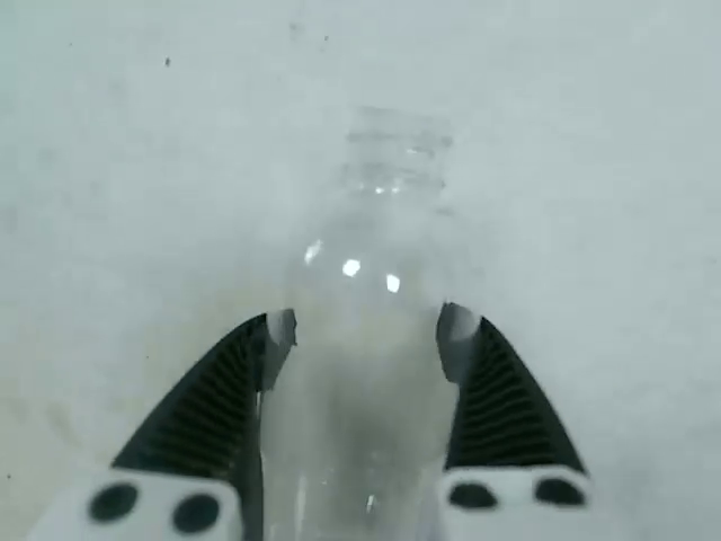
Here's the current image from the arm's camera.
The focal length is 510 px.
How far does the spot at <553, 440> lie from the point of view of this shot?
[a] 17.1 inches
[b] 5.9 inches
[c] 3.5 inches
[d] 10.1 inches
[c] 3.5 inches
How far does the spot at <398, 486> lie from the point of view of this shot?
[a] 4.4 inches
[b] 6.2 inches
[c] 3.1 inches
[b] 6.2 inches
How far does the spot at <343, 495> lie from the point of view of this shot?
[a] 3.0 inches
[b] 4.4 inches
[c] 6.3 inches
[c] 6.3 inches
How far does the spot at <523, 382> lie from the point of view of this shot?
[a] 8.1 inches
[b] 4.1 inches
[b] 4.1 inches
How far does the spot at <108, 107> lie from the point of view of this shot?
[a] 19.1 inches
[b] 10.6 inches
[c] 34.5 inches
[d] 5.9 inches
[d] 5.9 inches
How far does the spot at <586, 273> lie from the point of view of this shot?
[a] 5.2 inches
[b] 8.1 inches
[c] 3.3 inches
[a] 5.2 inches
